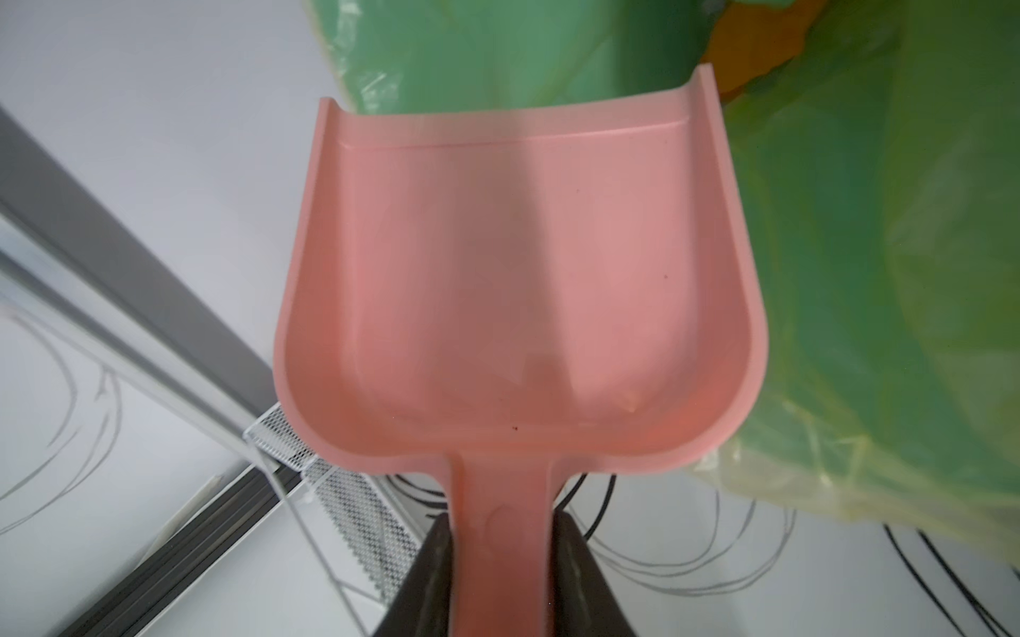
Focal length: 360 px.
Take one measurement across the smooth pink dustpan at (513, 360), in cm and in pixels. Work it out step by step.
Actual size ~ 13.1 cm
Edge pixels: (276, 381), (766, 339)
Apparent size = sqrt((766 - 276)**2 + (381 - 339)**2) = 492 px
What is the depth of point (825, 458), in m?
0.083
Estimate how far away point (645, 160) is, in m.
0.132
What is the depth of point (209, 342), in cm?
31.0
